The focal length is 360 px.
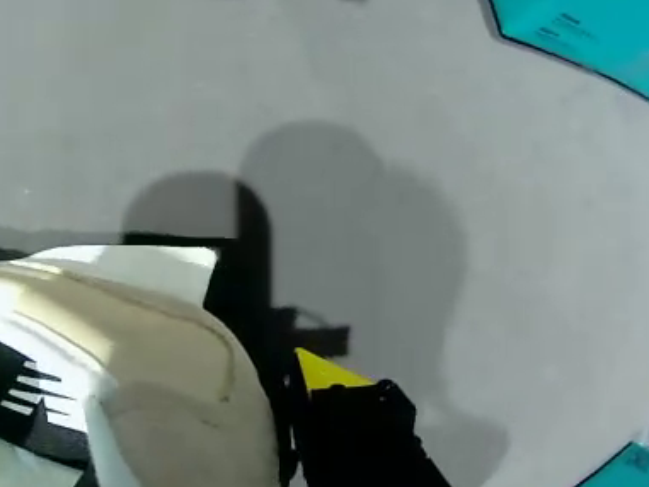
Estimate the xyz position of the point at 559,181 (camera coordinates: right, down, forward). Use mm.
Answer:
(168, -39, 213)

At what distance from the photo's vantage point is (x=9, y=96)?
0.430 feet

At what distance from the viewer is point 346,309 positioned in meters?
0.179

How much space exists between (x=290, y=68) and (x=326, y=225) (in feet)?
0.268

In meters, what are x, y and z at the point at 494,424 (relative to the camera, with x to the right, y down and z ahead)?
(0.123, 0.125, 0.209)

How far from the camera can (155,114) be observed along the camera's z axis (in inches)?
6.05

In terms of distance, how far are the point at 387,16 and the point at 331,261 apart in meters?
0.145

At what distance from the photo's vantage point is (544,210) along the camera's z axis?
0.209 meters

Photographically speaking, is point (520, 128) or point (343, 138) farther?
point (520, 128)

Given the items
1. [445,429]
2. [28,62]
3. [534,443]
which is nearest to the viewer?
[28,62]

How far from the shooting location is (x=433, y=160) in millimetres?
188

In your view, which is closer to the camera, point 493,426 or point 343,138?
point 343,138

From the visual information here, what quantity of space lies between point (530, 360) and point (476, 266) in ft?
0.294

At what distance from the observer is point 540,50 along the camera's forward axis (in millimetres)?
210

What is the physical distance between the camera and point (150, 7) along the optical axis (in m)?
0.149

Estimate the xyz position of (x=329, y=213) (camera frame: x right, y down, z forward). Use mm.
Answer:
(3, -14, 175)

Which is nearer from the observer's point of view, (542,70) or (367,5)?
(367,5)

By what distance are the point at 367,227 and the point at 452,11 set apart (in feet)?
0.512

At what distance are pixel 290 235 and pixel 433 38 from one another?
14.7cm

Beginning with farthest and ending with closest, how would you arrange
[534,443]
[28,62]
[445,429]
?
[534,443]
[445,429]
[28,62]

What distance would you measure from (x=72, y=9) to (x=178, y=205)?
139mm

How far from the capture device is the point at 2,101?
0.426ft

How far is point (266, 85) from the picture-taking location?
166 mm
